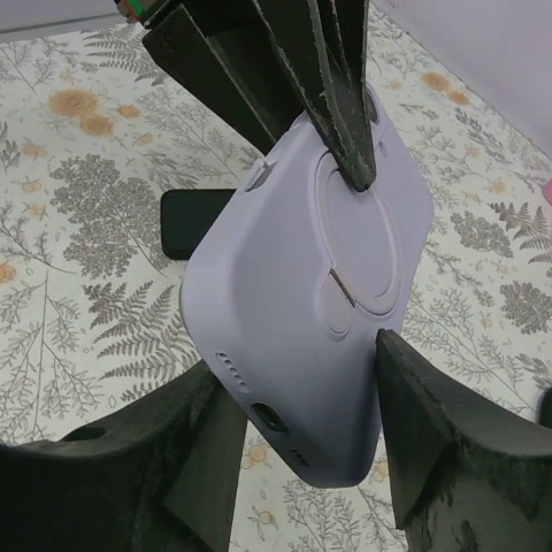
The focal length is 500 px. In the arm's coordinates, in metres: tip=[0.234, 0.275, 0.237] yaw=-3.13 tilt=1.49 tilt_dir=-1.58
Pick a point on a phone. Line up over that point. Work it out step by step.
Phone: at (190, 206)
Where the gripper would land: (312, 342)
Error right in the picture: about -0.074 m
Error up in the picture: about 0.244 m
Picture right, in the arm's axes = (cos(yaw), sin(yaw)) = (cos(-3.13), sin(-3.13)) = (-1.000, -0.012)
Picture up, in the arm's axes = (-sin(yaw), cos(yaw)) = (0.012, -1.000)
Move = error right * picture right + error up * picture up = -0.074 * (-1.000, -0.012) + 0.244 * (0.012, -1.000) = (0.077, -0.243) m
New position = tip + move = (0.234, 0.275) + (0.077, -0.243) = (0.311, 0.032) m
Length of the move = sqrt(0.077^2 + (-0.243)^2) = 0.255 m
Lined up already (within 0.02 m)? 0.255 >= 0.02, so no
